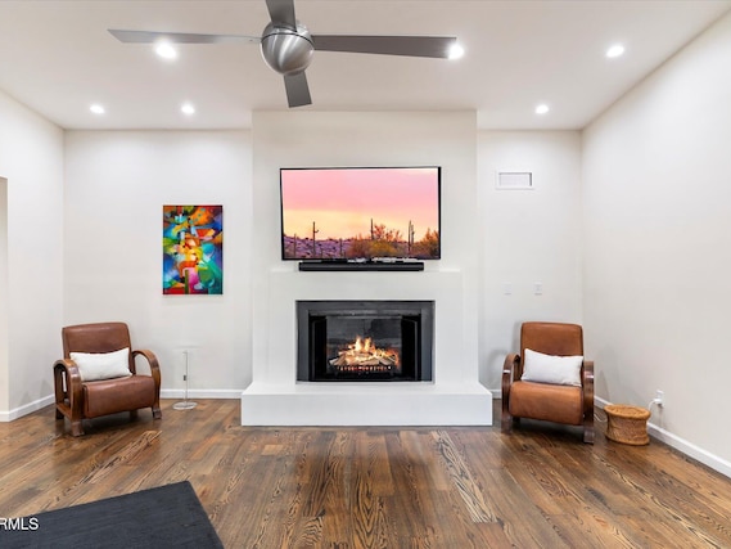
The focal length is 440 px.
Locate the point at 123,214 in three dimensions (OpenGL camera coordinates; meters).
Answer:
(-2.66, 0.66, -4.83)

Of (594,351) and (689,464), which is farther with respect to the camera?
(594,351)

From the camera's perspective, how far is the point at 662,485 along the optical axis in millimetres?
2780

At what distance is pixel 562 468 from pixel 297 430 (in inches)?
81.4

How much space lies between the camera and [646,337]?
12.3ft

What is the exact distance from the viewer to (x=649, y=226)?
3.73m

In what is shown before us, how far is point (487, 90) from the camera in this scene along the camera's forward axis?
3945 mm

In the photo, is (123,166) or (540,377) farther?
(123,166)

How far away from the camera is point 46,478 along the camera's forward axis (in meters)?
2.83

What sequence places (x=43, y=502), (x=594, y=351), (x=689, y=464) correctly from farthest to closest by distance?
(x=594, y=351), (x=689, y=464), (x=43, y=502)

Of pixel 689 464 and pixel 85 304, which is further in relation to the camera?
pixel 85 304

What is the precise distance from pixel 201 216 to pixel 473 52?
320 centimetres

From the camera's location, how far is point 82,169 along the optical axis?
4831 mm

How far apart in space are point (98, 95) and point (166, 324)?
7.69ft

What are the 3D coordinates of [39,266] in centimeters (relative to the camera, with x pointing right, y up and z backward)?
(-331, 8, -444)

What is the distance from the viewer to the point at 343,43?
2061 mm

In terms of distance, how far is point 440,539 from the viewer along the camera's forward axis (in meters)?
2.20

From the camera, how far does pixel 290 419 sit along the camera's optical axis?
393 centimetres

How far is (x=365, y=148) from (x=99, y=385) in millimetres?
3241

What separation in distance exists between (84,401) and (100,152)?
107 inches

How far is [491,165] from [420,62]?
74.1 inches

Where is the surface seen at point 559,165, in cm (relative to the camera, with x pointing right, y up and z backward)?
(214, 120, -494)

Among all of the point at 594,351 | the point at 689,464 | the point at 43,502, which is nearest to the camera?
the point at 43,502
